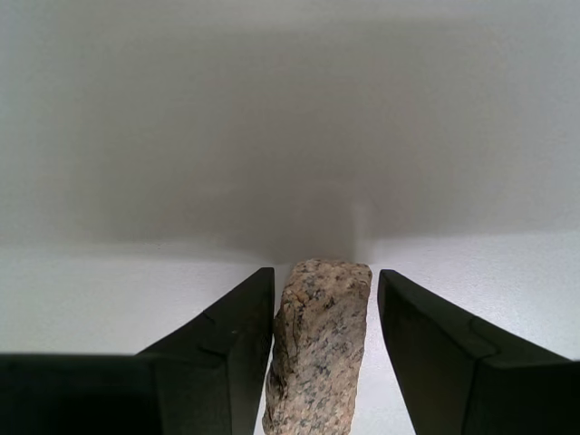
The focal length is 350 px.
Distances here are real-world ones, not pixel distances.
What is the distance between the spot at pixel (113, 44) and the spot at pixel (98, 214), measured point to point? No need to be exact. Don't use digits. fifty-one millimetres
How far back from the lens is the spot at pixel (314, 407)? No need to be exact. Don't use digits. ninety-three millimetres
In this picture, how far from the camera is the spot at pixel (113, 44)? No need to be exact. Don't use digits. one hundred one millimetres
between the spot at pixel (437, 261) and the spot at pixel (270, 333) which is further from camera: the spot at pixel (437, 261)
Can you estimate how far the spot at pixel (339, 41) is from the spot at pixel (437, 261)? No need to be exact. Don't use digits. seventy-eight millimetres
